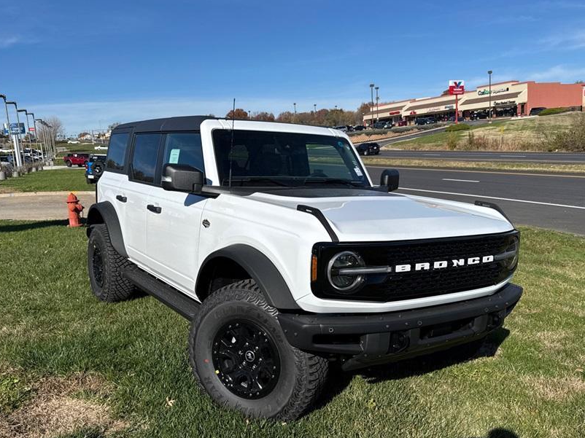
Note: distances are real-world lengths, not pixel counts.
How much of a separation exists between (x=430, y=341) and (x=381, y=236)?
70 centimetres

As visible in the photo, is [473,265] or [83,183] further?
[83,183]

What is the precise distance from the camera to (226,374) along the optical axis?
3144 mm

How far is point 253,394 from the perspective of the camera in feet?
9.86

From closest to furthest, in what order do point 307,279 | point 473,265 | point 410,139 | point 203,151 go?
point 307,279, point 473,265, point 203,151, point 410,139

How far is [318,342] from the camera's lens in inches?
102

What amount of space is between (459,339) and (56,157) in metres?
80.5

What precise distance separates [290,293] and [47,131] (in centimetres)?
7856

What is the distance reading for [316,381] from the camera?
2787mm

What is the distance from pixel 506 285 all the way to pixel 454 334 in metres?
0.74

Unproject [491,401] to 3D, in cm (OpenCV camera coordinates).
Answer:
(134, 123, 336)

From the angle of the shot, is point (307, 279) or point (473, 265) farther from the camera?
point (473, 265)

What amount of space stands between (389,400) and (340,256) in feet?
4.28

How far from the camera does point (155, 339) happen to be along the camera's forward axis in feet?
13.7

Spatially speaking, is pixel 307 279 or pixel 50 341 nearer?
pixel 307 279

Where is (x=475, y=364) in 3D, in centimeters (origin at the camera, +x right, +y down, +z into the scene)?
(144, 115, 395)

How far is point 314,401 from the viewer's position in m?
2.90

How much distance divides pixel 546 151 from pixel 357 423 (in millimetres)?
36483

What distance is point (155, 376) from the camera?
11.5 ft

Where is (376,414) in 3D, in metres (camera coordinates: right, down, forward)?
(0.53, 1.24, 3.13)

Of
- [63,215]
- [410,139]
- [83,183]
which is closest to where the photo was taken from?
[63,215]

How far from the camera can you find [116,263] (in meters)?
4.98

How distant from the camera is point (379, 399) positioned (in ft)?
10.9
